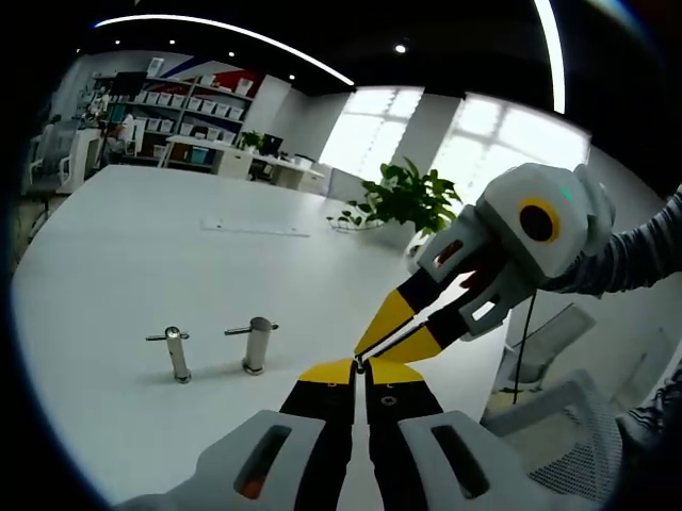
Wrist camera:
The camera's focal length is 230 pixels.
1. Order the surface at (335, 207) and the surface at (286, 154) by distance to the camera: which is closest?
The surface at (335, 207)
2. Order the surface at (366, 155) and the surface at (379, 378) by distance to the camera: which is closest?
The surface at (379, 378)
3. Order the surface at (335, 145) and the surface at (382, 274) by distance to the camera: which is closest?
The surface at (382, 274)
4. distance from camera to the surface at (242, 273)?
0.337 metres
5. The surface at (286, 154) from the surface at (379, 378), distance?
4.101 metres
6. How far off is the surface at (335, 145) from the surface at (366, 155)?
0.896 metres
7. Using depth, how far is the surface at (242, 273) from the surface at (335, 207)?
0.916 metres
